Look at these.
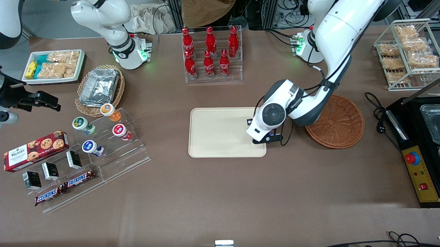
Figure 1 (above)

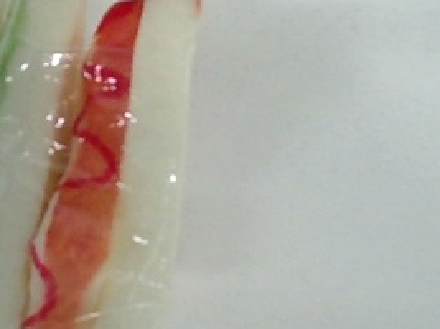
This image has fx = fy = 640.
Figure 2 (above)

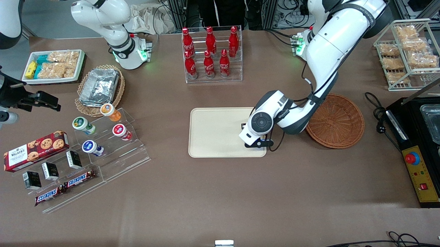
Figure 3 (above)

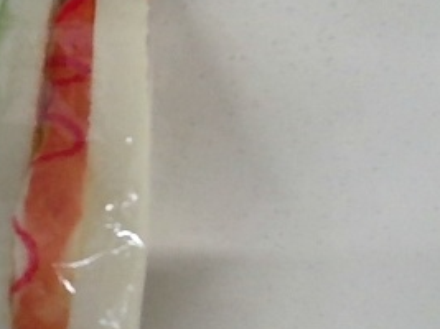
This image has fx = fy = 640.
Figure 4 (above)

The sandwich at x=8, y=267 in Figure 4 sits 4.6 inches from the camera.
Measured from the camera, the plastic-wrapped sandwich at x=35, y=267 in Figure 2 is 4.1 inches away.
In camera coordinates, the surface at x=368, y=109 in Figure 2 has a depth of 9.0 inches.
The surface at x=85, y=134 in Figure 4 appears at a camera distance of 5.0 inches.
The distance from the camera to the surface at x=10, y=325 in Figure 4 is 4.5 inches.
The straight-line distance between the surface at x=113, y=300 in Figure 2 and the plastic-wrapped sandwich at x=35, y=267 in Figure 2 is 0.6 inches.
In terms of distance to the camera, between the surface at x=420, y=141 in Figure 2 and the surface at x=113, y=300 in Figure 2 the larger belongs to the surface at x=420, y=141 in Figure 2.
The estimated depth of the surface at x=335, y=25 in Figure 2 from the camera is 8.5 inches.
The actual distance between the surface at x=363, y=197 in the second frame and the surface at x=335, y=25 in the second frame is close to 2.6 inches.
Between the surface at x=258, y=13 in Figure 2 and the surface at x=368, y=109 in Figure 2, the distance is 2.0 inches.
